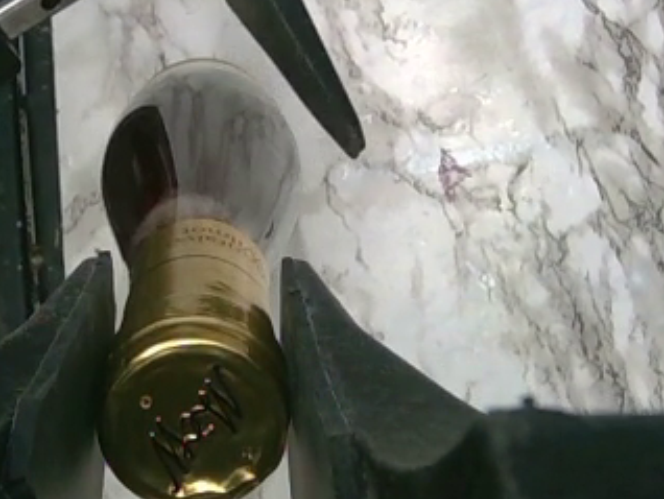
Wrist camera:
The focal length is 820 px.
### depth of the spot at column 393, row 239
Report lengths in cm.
41.5 centimetres.

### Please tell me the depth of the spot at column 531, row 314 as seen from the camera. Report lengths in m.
0.400 metres.

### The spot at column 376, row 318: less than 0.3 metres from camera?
No.

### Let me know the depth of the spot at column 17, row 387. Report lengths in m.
0.088 metres.

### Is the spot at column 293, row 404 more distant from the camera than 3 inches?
Yes.

